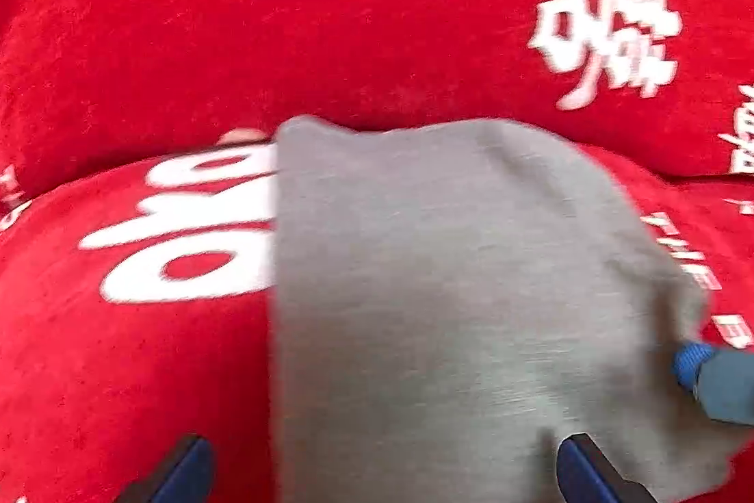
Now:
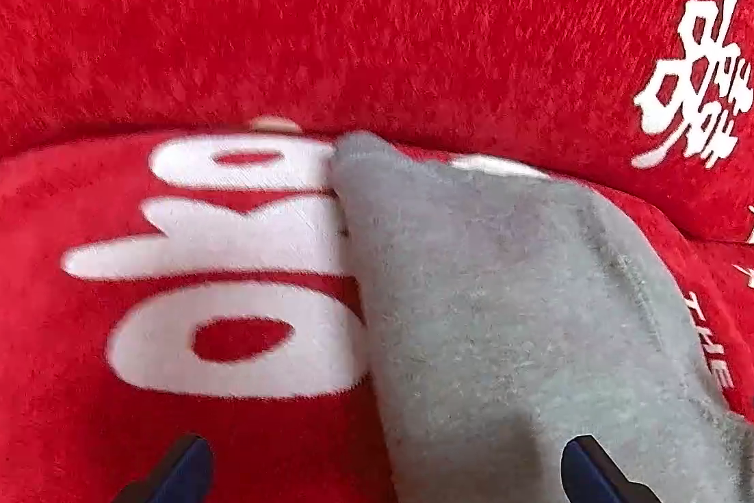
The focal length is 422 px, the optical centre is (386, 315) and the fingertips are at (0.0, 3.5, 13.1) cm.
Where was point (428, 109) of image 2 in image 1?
[352, 96]
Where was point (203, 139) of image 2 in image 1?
[186, 157]
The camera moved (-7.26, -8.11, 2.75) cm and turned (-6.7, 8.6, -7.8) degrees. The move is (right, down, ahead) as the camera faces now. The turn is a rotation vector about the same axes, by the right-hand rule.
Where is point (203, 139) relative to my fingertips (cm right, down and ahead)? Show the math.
Same point in image 1: (186, 157)
Lens distortion: too large to triangulate
Depth by eye ≈ 24.7 cm
Right of the camera ≈ -12.3 cm
Down from the camera ≈ -11.9 cm
From the fingertips = (right, down, depth) - fingertips = (-12.3, -11.9, 24.7) - (0.0, 3.5, 13.1) = (-12.3, -15.4, 11.6) cm
Between the fingers? no
